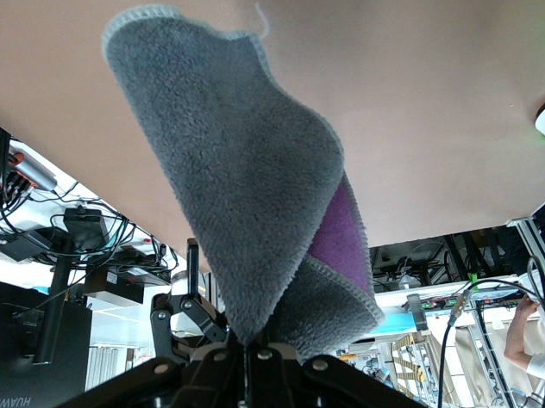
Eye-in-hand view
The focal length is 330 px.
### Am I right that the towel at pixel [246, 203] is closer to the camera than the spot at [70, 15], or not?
Yes.

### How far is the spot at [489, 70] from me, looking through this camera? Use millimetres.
528mm.

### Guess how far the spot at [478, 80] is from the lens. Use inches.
21.4in.

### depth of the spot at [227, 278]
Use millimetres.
141mm.

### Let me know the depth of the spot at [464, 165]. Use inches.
30.3in.

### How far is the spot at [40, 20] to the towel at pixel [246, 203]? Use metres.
0.419m.

